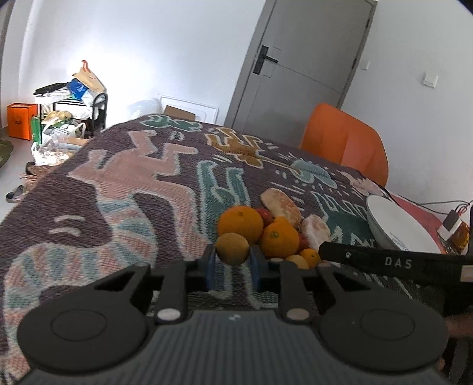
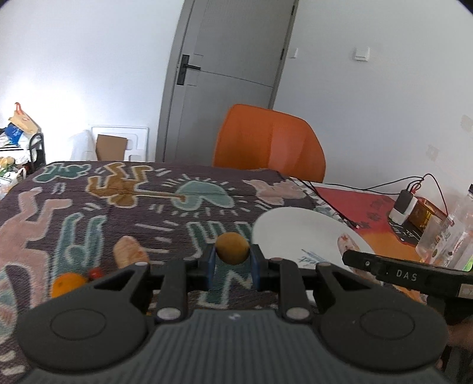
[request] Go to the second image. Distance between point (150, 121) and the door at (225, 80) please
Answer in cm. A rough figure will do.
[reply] Roughly 64 centimetres
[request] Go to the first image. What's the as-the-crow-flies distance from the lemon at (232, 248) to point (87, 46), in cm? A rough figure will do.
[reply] Roughly 203 centimetres
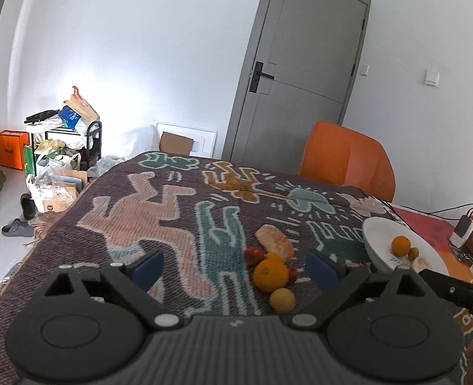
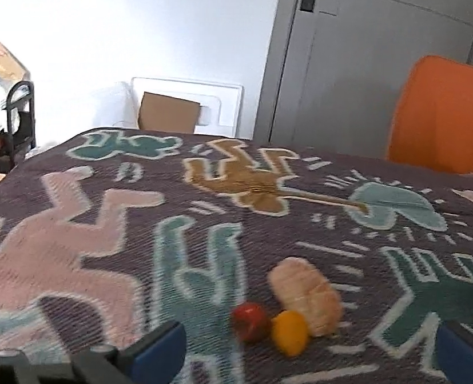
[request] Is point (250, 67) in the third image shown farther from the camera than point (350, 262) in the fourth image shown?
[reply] Yep
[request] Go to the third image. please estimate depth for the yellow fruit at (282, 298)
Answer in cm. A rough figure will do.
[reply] Roughly 21 centimetres
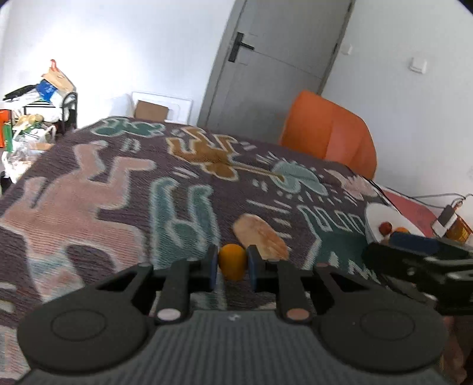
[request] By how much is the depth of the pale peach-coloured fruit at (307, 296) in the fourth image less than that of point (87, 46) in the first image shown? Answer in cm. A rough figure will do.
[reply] 90 centimetres
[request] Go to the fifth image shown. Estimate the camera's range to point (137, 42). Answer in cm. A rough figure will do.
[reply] Roughly 114 centimetres
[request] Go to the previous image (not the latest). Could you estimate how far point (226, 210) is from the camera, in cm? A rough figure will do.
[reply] Roughly 38 centimetres
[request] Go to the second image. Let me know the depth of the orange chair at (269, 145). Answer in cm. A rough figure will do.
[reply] Roughly 84 centimetres
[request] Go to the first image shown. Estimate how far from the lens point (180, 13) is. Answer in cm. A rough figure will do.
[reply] Roughly 115 centimetres
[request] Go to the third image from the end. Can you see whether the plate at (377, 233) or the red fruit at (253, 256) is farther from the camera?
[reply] The plate
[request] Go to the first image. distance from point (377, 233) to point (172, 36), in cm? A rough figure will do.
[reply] Roughly 171 centimetres
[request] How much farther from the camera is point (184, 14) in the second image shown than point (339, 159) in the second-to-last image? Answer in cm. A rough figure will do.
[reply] 59 centimetres
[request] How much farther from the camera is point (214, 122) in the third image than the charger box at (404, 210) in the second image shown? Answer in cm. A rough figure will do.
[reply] 116 centimetres
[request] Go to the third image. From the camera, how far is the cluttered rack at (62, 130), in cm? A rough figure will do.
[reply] Roughly 138 centimetres
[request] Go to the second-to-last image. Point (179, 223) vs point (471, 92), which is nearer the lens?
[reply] Point (179, 223)
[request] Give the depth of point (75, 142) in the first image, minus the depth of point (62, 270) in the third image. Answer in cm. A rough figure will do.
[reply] 90 centimetres
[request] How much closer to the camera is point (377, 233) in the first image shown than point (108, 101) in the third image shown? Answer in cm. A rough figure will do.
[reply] 125 centimetres
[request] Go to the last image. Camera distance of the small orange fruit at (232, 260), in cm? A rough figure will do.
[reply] Roughly 13 centimetres
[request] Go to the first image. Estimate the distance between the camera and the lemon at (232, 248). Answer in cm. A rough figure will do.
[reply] Roughly 14 centimetres
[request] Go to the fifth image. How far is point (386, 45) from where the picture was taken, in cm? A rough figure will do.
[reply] Roughly 86 centimetres
